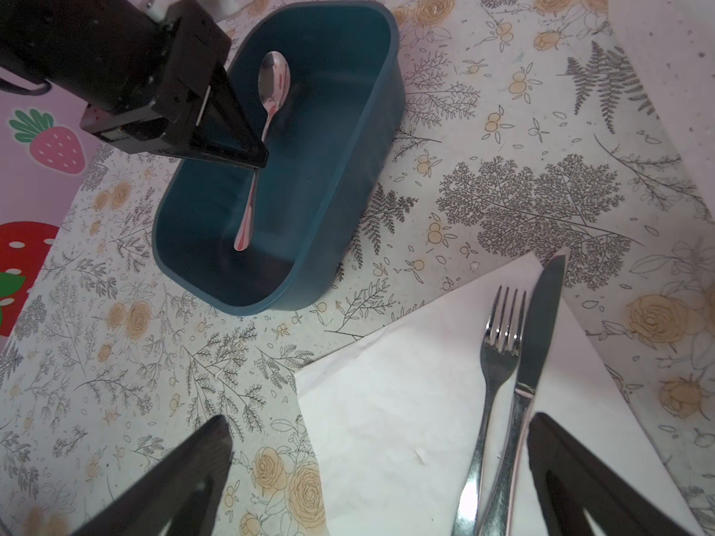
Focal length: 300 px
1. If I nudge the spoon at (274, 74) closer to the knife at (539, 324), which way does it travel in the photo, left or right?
Right.
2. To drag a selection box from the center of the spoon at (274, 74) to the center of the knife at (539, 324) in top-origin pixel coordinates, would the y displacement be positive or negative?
Positive.
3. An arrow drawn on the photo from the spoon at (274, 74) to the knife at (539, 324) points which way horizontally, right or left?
Right.
